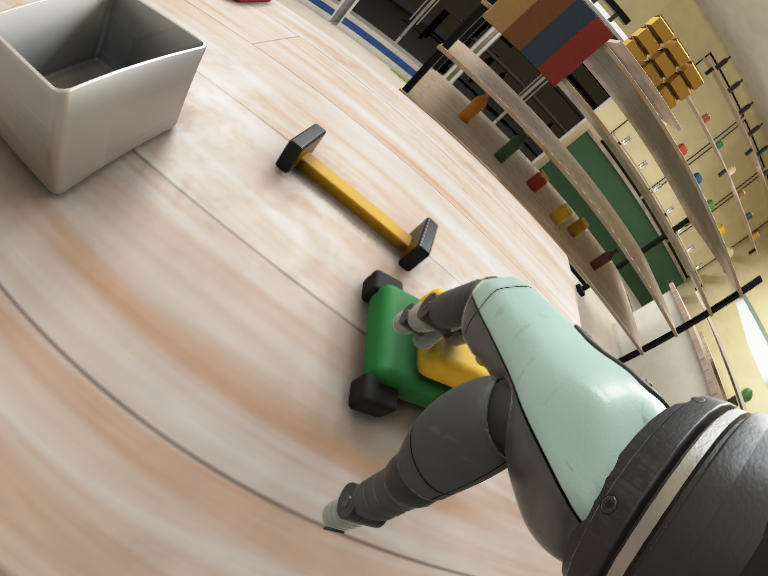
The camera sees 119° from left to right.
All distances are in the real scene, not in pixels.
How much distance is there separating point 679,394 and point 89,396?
3887mm

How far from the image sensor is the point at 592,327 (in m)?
3.236

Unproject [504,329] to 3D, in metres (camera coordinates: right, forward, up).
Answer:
(0.036, 0.107, -0.012)

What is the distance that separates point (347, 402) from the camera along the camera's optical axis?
0.235 m

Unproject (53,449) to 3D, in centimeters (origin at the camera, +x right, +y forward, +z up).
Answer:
(-15.5, 11.2, -7.6)

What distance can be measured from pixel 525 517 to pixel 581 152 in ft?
19.955

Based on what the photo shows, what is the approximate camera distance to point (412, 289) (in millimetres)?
339

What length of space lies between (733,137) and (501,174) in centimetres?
562.0

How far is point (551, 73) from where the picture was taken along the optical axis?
144.4cm

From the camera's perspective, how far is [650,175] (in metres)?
4.745

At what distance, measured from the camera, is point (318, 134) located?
31.7cm

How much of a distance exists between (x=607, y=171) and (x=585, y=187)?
3.922m

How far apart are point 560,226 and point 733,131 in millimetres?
5127

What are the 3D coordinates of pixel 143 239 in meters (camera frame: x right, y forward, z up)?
(-0.151, 0.197, 0.031)

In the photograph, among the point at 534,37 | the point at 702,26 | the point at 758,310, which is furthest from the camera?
the point at 758,310

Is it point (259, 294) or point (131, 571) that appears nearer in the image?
point (131, 571)

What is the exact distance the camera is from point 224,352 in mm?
199

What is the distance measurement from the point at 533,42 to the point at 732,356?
5.889 metres

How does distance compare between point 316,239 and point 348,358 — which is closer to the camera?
point 348,358

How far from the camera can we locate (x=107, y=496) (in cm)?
11.9

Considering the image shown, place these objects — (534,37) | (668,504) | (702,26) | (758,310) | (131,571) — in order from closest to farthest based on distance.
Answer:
(668,504) → (131,571) → (534,37) → (702,26) → (758,310)

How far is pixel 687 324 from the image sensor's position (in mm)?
2105

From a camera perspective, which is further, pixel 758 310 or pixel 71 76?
pixel 758 310
